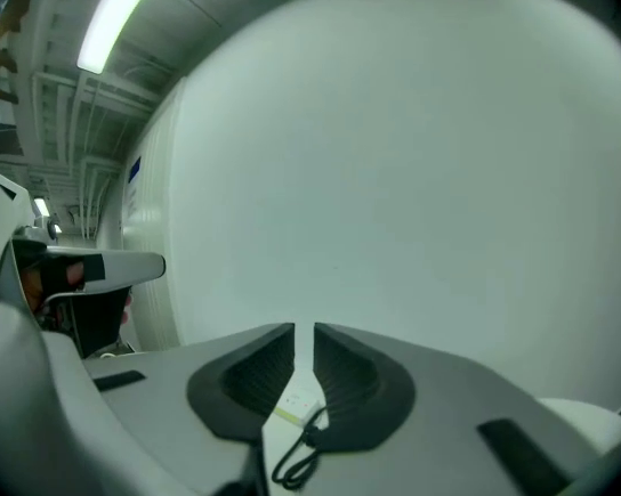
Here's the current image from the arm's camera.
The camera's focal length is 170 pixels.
Question: How much extra depth does the point at (194, 137) have over the point at (365, 251)? (in centimetres) A rough figure will do. Reply in plain English.
Answer: The point at (194, 137) is farther by 18 cm.

Question: Which object, the point at (331, 301) or the point at (231, 320), has more distance to the camera? Reply in plain English.
Answer: The point at (231, 320) is further.

Question: Give the 3D distance separating the point at (365, 251) and the point at (331, 301). (in centimetres) A rough figure will do. Reply in plain English.
Answer: Around 11 cm, point to point.

Question: Estimate how far the point at (216, 219) lies from the point at (194, 137) in the physical scene. (in centimetres) A rough figure will do. Reply in plain English.
Answer: I'd say 35 cm.

Question: What distance separates the point at (371, 253) from the point at (150, 266)? (in centimetres) A rough figure will do. Reply in plain English.
Answer: They're about 30 cm apart.

